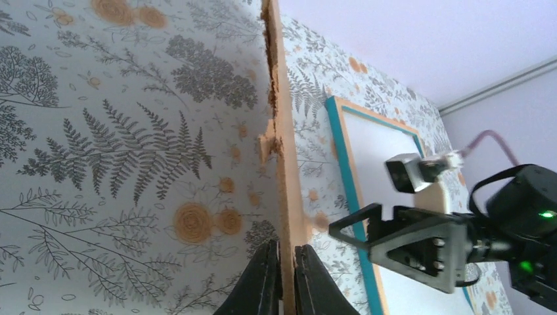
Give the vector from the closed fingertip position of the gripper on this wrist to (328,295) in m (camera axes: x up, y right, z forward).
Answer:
(0.005, 0.009, -0.035)

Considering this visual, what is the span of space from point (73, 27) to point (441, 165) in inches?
15.42

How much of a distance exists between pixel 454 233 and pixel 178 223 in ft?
0.823

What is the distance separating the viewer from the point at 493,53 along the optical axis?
732 millimetres

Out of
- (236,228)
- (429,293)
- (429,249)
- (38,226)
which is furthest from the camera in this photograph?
(429,293)

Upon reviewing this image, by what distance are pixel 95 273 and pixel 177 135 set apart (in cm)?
14.2

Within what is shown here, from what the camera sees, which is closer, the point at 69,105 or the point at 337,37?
the point at 69,105

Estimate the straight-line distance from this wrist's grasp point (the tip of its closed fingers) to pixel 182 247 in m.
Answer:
0.193

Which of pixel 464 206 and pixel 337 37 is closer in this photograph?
pixel 337 37

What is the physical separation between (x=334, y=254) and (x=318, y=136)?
181mm

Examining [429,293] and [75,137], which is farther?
[429,293]

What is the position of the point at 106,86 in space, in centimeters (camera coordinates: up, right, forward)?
(6.6, -16.3, 26.5)

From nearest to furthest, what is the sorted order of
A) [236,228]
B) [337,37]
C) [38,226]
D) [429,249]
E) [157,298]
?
1. [38,226]
2. [157,298]
3. [429,249]
4. [236,228]
5. [337,37]

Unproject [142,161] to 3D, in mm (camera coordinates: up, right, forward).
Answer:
(-5, -127, 263)

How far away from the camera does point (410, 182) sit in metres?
0.311

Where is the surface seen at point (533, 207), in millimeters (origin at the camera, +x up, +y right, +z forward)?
(-47, 239, 265)

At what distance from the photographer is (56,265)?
19.8 cm

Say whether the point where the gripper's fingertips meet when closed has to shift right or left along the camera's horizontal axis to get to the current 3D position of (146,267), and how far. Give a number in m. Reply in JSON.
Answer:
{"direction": "left", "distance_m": 0.112}

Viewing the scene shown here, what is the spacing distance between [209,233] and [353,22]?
50.1cm

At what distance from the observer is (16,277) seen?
0.603ft

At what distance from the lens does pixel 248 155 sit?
350 mm

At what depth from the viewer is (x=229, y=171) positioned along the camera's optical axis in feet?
1.060

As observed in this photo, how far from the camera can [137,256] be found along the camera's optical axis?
0.764 feet

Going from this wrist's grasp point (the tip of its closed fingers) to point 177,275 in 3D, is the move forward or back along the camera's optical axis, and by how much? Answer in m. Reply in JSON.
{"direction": "forward", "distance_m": 0.152}

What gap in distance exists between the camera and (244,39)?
422mm

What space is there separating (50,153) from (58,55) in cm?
9.3

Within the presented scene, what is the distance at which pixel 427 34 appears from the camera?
62.9cm
